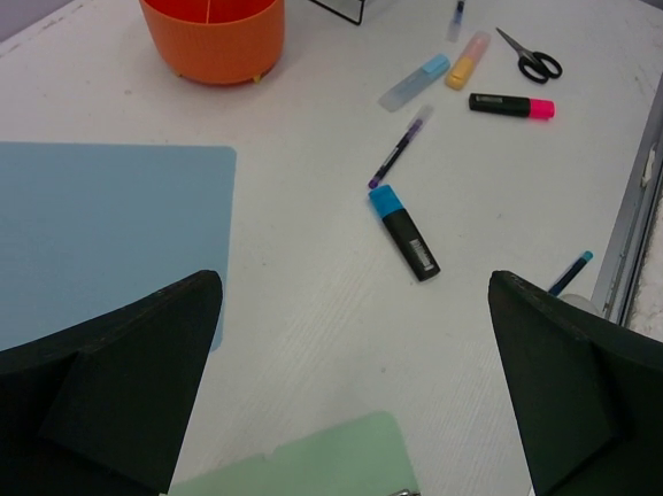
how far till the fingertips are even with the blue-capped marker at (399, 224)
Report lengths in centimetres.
20.2 cm
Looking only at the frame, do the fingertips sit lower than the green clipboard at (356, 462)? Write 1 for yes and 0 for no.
0
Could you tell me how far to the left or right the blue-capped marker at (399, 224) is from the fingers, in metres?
right by 0.034 m
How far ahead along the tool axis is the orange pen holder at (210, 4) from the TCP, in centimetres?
37.9 cm
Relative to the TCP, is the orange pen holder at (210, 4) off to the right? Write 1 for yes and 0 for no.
0
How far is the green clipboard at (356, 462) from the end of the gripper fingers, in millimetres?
255 mm
